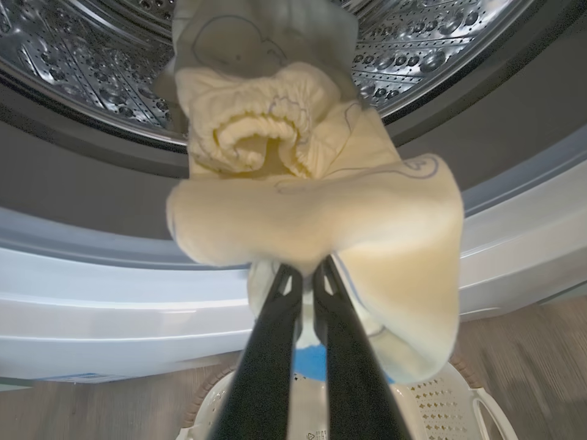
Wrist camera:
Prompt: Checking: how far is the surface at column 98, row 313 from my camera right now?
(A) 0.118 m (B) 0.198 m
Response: B

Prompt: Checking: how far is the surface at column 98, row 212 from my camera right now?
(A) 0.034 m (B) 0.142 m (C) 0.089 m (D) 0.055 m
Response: B

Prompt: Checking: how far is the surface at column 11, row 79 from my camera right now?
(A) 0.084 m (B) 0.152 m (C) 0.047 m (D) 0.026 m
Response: B

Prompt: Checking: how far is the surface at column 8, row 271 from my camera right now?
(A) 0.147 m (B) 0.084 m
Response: A

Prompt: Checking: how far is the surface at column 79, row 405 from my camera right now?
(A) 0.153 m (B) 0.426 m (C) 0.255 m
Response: B

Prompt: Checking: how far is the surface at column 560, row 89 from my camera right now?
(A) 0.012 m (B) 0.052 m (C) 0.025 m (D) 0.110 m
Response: D

